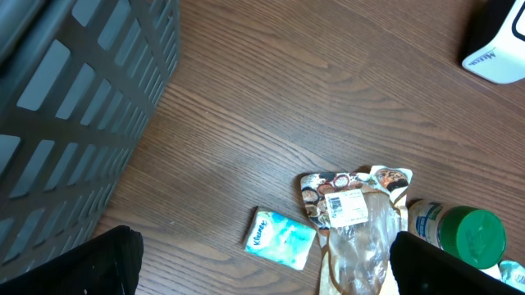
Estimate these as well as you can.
From one end to the other, the glossy teal tissue pack located at x=280, y=238 is roughly 2.9 inches.
The glossy teal tissue pack located at x=280, y=238 has a width of 2.0 inches.
